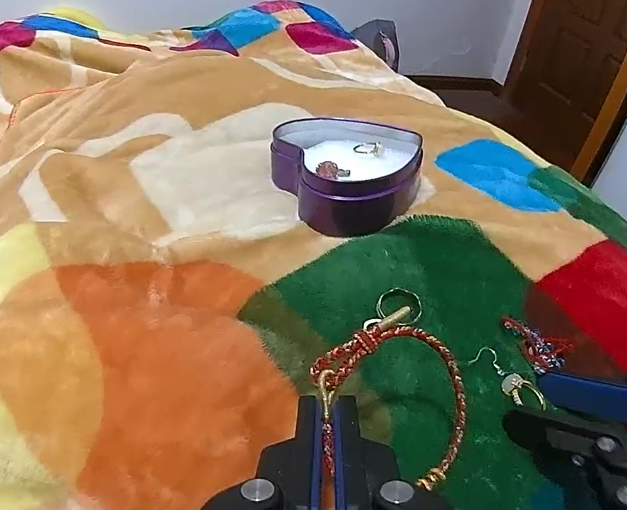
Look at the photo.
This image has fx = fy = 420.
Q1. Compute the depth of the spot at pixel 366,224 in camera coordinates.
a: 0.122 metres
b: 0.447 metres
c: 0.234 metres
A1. c

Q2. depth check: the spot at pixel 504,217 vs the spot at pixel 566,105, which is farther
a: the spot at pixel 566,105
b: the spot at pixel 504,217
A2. a

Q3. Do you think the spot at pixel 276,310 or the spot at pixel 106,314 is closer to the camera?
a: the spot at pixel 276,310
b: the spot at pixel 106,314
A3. b

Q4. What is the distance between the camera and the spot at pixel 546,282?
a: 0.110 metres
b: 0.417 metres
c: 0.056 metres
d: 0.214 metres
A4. d

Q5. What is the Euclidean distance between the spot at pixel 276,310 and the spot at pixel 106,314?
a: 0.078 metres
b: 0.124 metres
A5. a

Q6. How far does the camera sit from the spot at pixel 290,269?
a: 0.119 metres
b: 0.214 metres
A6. b

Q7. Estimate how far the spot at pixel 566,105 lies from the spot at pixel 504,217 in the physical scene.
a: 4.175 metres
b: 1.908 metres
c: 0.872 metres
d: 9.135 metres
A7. b

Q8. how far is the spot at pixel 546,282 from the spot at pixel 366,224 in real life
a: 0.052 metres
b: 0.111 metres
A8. b

